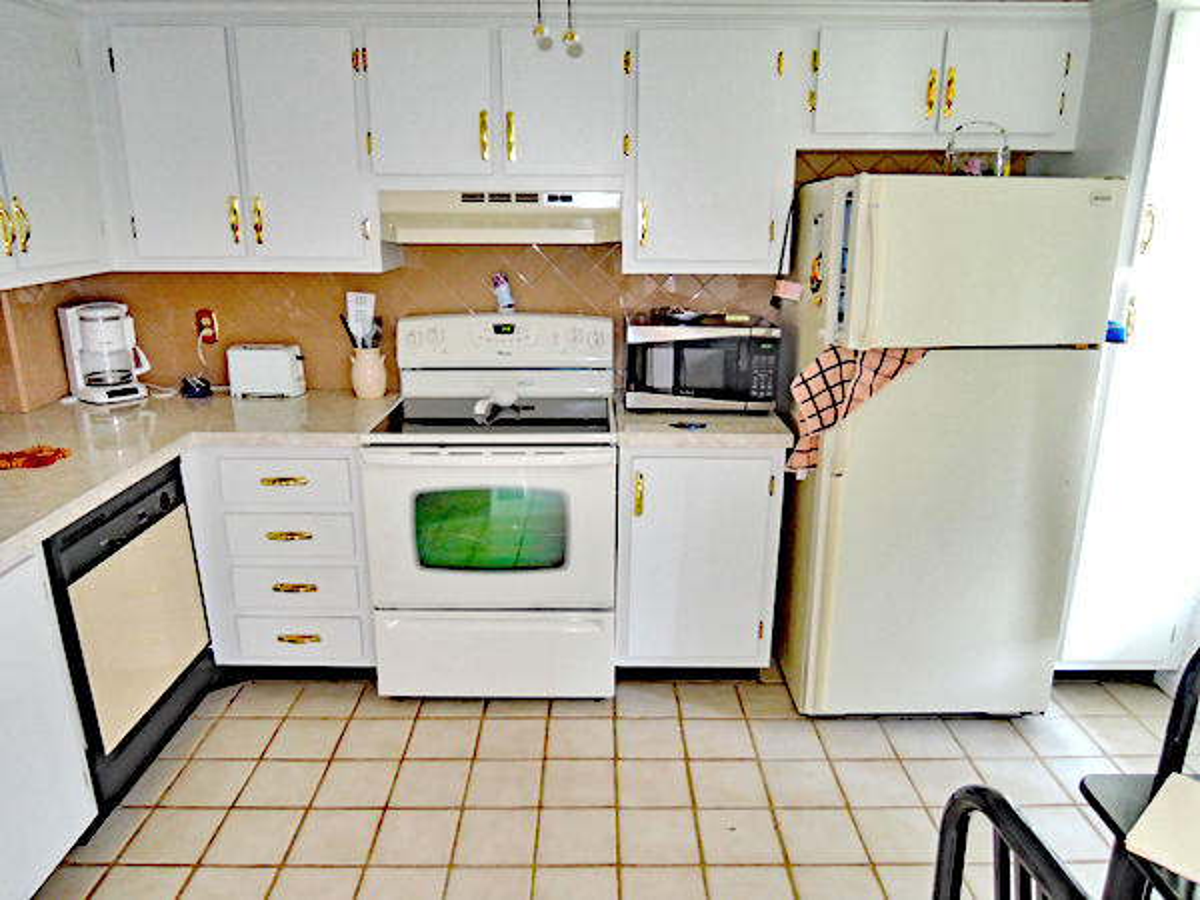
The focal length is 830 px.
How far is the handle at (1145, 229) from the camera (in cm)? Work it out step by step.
Endpoints: (1151, 204), (1141, 255)
True size ≈ 14.6 cm
Size in pixels = √((1151 - 1141)² + (255 - 204)²) = 52 px
Depth = focal length · true size / size in pixels = 830 · 14.6 / 52 = 233.0 cm
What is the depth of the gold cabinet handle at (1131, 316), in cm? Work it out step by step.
Endpoints: (1132, 295), (1127, 342)
True size ≈ 13.6 cm
Size in pixels = √((1132 - 1127)² + (342 - 295)²) = 47 px
Depth = focal length · true size / size in pixels = 830 · 13.6 / 47 = 240.2 cm
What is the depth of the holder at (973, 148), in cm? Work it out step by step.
Endpoints: (944, 148), (1010, 149)
True size ≈ 18.5 cm
Size in pixels = √((1010 - 944)² + (149 - 148)²) = 66 px
Depth = focal length · true size / size in pixels = 830 · 18.5 / 66 = 232.7 cm
